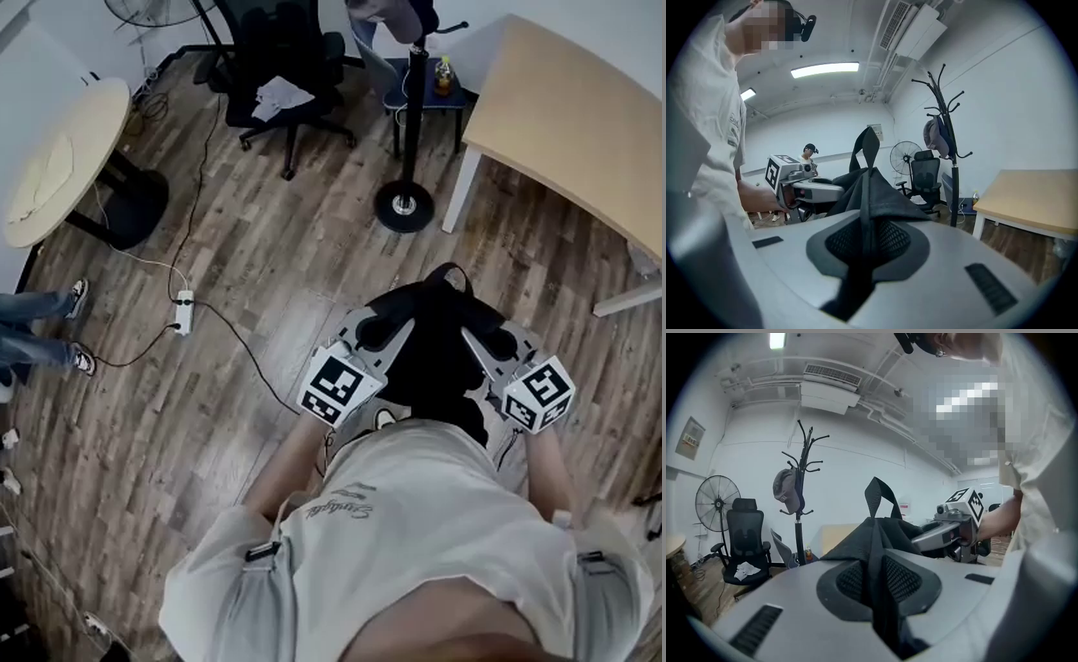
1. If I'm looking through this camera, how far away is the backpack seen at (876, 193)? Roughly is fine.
roughly 10 cm
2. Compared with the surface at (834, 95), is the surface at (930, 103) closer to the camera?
yes
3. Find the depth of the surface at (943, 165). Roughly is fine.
roughly 157 cm
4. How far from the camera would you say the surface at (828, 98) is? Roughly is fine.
roughly 232 cm
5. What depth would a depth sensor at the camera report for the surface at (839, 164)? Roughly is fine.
roughly 265 cm
